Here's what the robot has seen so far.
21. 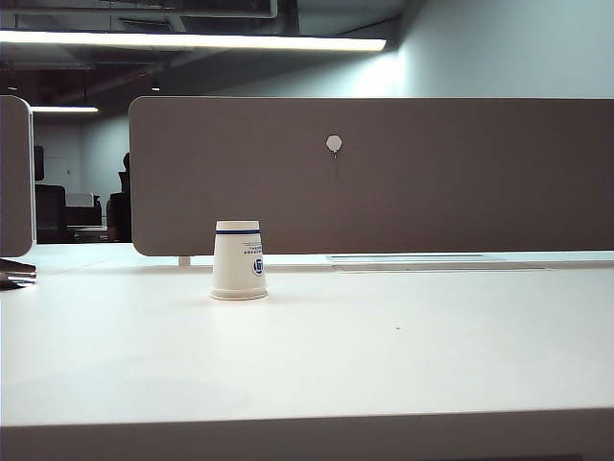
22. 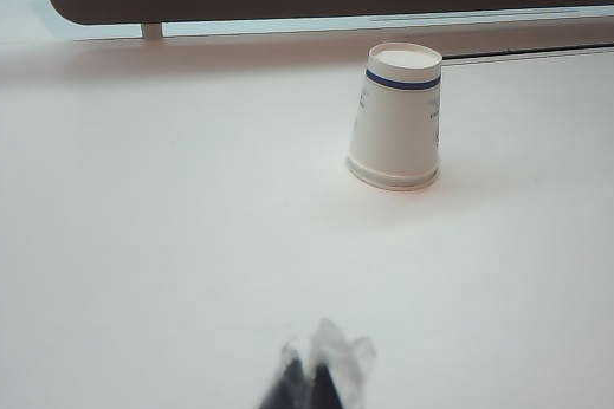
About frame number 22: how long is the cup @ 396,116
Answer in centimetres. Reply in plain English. Somewhere around 11.1 centimetres.
